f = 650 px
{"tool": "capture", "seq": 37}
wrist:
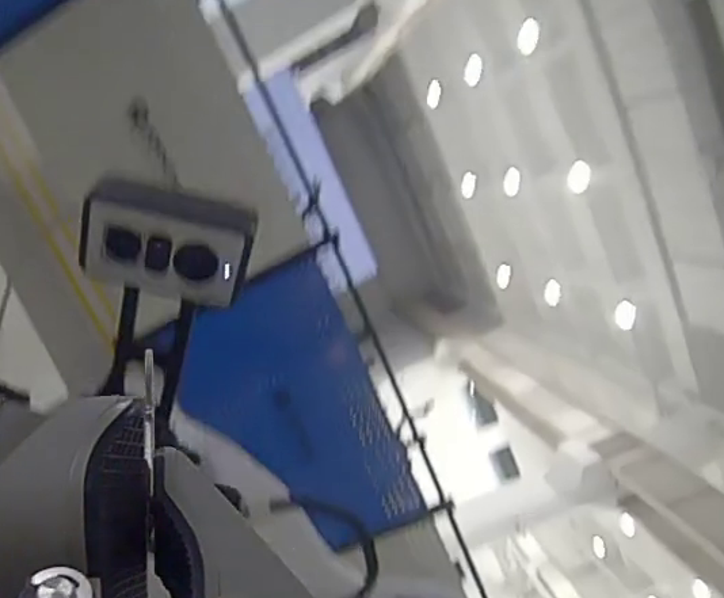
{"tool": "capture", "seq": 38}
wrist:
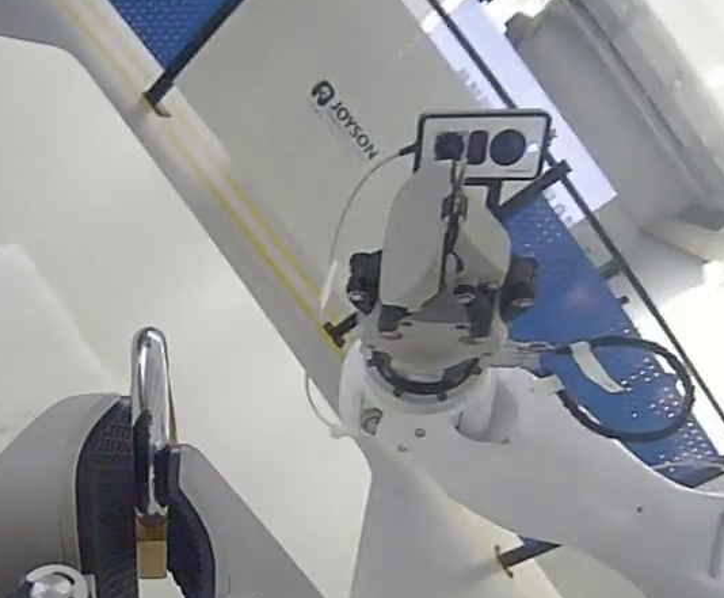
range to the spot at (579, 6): 6.37m
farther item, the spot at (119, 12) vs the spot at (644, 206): the spot at (644, 206)
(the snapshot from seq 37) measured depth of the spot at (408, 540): 3.32m
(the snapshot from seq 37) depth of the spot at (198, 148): 2.77m
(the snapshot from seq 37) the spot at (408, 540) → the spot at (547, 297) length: 5.06m
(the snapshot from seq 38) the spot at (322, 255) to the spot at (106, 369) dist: 2.62m
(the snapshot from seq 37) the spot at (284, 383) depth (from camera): 3.02m
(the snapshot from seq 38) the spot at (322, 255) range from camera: 3.02m
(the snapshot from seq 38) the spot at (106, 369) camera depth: 0.41m
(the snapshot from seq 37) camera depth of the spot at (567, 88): 6.96m
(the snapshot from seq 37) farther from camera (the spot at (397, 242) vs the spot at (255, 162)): the spot at (397, 242)
